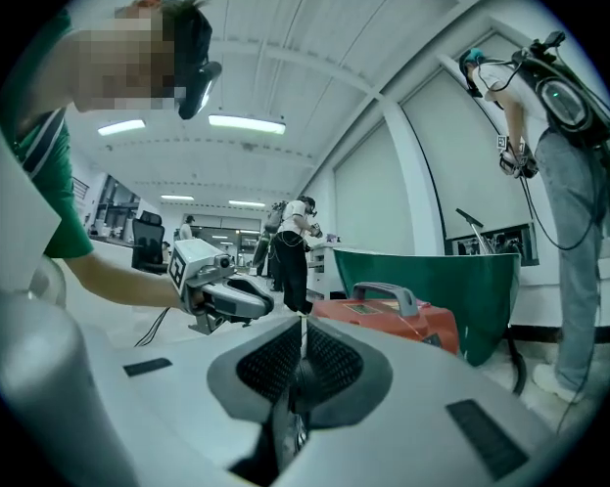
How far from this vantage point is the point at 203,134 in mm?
2128

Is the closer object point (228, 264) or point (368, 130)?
point (228, 264)

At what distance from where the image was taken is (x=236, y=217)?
16.148 feet

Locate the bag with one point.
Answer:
(297, 382)

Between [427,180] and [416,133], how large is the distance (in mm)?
689

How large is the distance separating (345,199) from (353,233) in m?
0.697

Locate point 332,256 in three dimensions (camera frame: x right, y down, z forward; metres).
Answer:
(0.337, 0.163, 1.797)

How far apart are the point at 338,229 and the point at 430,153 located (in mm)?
1847

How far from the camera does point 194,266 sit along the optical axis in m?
0.197

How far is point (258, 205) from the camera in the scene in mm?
4815

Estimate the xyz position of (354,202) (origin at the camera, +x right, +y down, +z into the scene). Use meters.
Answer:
(0.810, -0.662, 2.292)

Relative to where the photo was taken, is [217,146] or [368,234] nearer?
[368,234]

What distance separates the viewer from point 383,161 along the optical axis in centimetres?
172.6

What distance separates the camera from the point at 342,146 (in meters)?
2.341

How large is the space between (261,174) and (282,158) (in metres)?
1.073

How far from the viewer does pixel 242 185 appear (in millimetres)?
4152

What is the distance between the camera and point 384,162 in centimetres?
171.0
